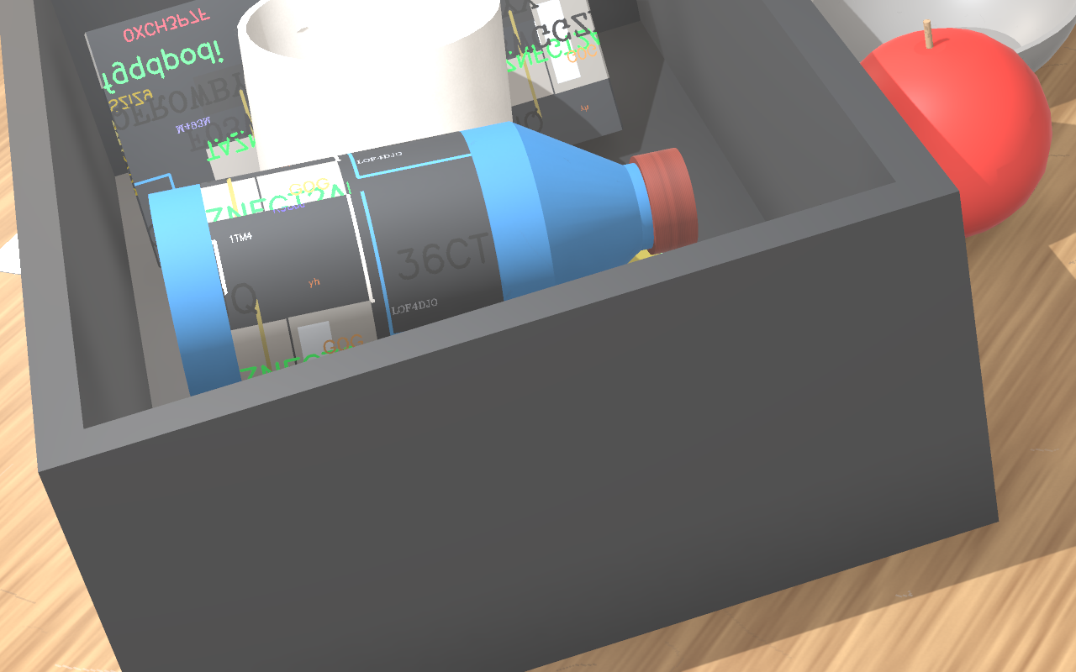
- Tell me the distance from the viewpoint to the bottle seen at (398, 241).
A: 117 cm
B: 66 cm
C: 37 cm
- B
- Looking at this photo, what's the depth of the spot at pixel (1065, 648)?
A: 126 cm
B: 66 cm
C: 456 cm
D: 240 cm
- B
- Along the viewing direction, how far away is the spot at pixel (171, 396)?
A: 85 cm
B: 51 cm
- A
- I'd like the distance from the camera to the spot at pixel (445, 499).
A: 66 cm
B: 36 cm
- A
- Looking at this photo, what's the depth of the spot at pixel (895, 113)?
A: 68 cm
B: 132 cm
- A
